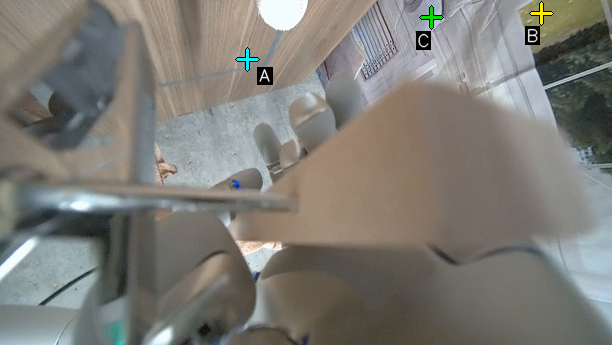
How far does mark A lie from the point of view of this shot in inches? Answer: 21.5
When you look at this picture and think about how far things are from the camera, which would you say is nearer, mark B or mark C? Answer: mark B
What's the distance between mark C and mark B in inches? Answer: 7.3
